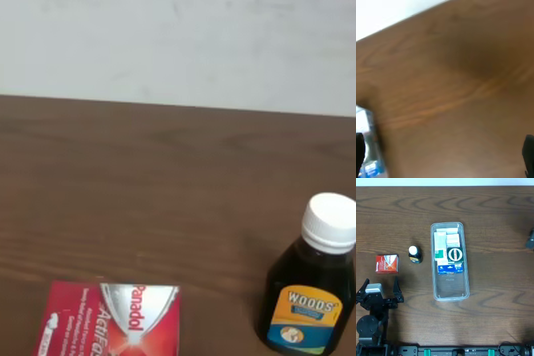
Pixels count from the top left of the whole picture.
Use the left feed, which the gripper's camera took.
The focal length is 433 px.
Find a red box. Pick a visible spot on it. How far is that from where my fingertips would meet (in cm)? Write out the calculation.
Where the fingertips would meet: pixel (151, 329), depth ≈ 9.5 cm
Red box: pixel (107, 345), depth ≈ 24.8 cm
Ahead = object depth - fingertip depth = 24.8 - 9.5 = 15.3 cm
Right of the fingertips ≈ -2.7 cm
Down from the fingertips ≈ 6.4 cm
Straight-line distance = sqrt(ahead^2 + right^2 + down^2) = sqrt(15.3^2 + (-2.7)^2 + 6.4^2) = 16.8 cm
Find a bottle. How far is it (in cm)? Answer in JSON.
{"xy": [314, 279], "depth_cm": 24.4}
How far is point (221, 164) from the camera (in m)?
0.489
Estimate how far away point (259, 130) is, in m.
0.562
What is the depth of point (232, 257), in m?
0.360
